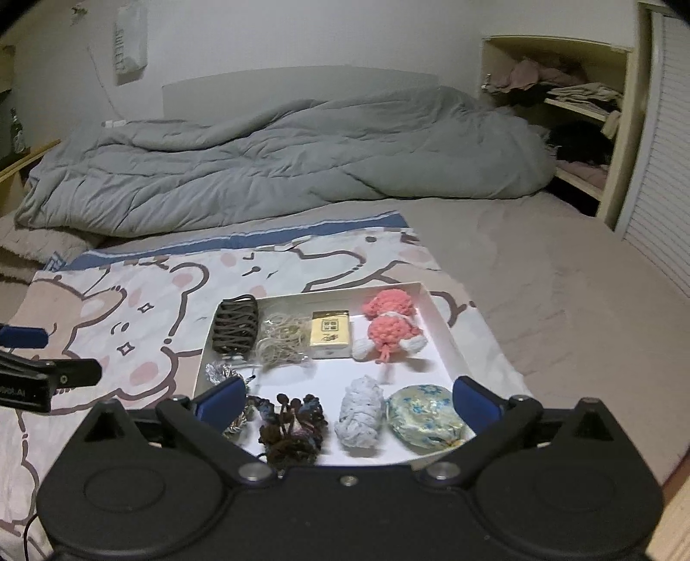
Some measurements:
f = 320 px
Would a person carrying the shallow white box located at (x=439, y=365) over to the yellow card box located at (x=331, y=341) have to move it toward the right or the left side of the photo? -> Left
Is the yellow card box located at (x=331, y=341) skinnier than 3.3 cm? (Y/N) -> N
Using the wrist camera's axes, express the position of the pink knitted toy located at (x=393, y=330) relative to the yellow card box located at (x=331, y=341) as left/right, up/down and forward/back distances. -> Right by 8.0 cm, up by 1.6 cm and back by 1.3 cm
